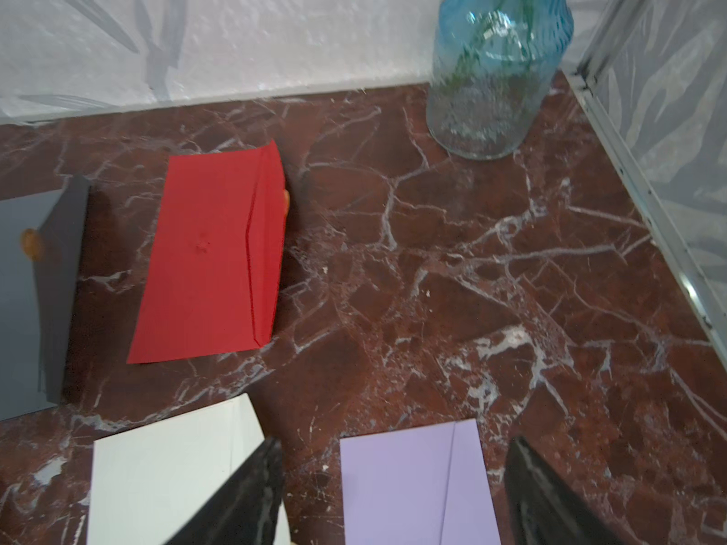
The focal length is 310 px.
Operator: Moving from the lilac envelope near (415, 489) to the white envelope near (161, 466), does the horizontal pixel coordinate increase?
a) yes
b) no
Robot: b
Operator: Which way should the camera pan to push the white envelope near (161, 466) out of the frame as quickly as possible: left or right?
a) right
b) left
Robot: a
